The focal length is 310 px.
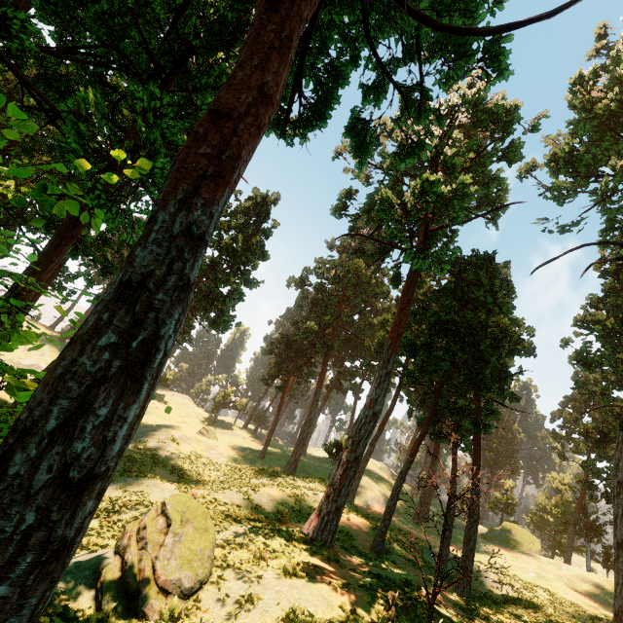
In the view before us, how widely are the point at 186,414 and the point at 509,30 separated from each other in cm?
6118

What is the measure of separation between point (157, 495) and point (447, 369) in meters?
20.5

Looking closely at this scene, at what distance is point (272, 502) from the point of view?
20938 millimetres

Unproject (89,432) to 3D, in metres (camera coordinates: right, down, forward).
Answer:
(-1.63, 0.89, 2.28)

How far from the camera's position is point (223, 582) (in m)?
10.4

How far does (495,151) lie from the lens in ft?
67.1

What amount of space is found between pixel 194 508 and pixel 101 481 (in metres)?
11.6

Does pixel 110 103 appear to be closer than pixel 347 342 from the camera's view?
Yes

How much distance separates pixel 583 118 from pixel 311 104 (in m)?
23.2

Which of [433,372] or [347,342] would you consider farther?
[347,342]

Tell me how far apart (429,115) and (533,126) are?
39.0ft

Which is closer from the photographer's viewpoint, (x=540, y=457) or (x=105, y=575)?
(x=105, y=575)

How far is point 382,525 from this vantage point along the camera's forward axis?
818 inches

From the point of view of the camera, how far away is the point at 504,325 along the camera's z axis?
19781mm

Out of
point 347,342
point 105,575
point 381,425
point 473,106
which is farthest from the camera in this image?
point 347,342

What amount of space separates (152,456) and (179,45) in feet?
106

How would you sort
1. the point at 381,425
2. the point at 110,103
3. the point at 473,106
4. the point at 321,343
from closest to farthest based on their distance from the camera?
the point at 110,103 → the point at 473,106 → the point at 381,425 → the point at 321,343

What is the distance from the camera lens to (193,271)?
3010mm

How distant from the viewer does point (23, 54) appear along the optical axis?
14055mm

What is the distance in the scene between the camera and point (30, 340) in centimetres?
474

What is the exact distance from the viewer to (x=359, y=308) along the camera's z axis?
1945 inches

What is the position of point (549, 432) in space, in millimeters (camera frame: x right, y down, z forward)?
(37344, 19015, 48875)

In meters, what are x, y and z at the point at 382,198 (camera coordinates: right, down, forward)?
(4.05, -6.50, 17.86)
